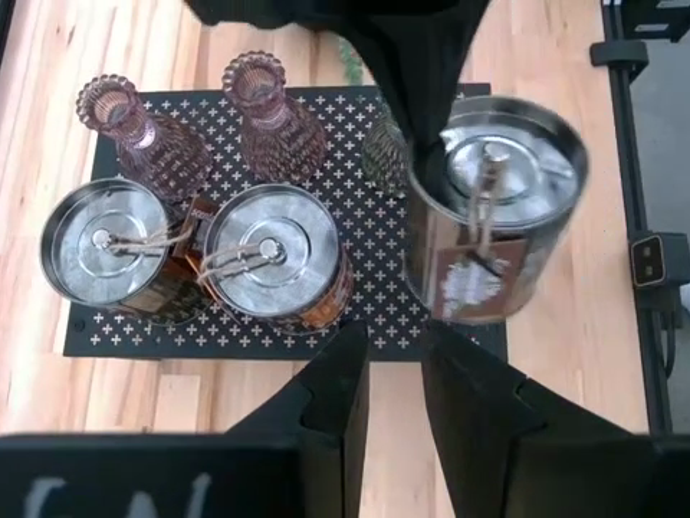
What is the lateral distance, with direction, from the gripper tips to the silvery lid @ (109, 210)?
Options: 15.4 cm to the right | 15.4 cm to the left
15.4 cm to the left
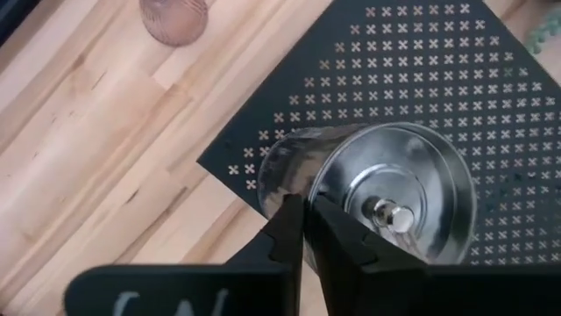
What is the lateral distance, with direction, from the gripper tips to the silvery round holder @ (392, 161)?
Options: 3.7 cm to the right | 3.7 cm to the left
3.7 cm to the right
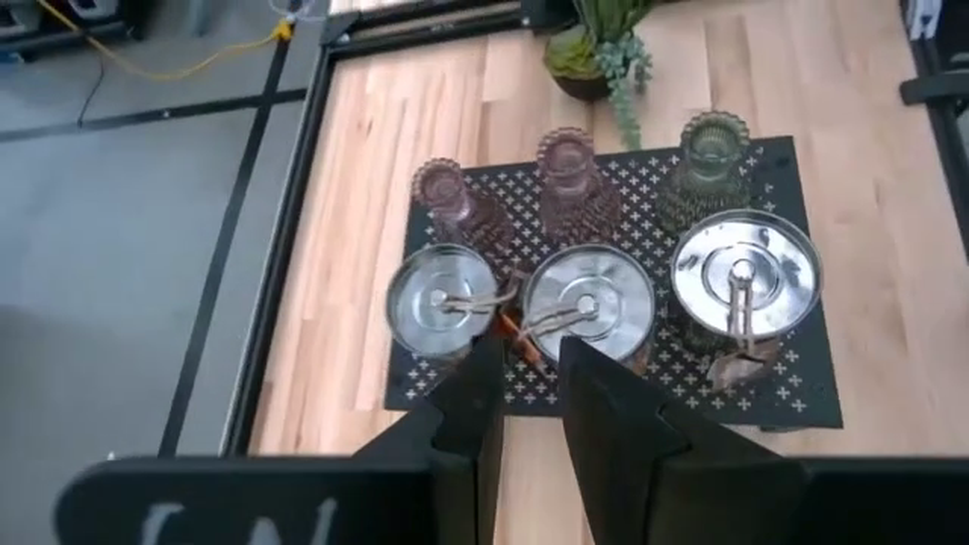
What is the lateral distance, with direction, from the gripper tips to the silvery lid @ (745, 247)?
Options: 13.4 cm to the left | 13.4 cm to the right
13.4 cm to the right
